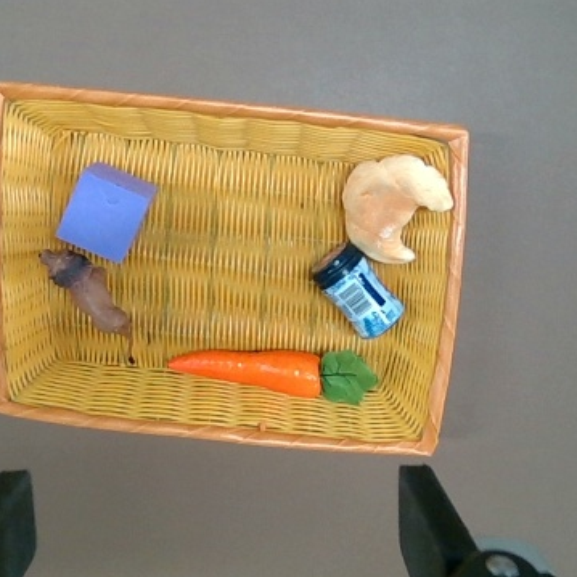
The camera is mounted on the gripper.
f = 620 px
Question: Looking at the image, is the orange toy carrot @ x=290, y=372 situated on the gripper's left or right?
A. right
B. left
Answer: A.

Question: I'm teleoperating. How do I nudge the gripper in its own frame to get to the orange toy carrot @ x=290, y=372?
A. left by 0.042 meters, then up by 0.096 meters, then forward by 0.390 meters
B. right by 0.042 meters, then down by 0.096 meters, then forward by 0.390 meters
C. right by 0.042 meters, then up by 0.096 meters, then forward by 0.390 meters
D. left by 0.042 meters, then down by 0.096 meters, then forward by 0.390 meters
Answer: B.

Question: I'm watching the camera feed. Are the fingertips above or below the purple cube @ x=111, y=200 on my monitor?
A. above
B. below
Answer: B.

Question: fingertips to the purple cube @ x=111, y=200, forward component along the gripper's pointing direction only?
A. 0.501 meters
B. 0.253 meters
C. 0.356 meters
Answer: C.

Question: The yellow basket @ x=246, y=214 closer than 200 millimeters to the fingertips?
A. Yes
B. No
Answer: B.

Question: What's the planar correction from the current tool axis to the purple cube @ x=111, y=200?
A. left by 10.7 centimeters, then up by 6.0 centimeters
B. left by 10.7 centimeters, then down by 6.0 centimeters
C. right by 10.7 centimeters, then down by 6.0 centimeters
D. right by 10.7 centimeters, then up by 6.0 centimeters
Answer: A.

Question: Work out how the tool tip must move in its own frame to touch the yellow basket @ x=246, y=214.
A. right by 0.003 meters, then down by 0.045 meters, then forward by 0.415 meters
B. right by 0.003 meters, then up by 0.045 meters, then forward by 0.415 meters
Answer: B.

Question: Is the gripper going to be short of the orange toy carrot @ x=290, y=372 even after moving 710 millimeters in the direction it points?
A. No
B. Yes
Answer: A.

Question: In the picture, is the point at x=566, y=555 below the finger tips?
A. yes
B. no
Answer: A.

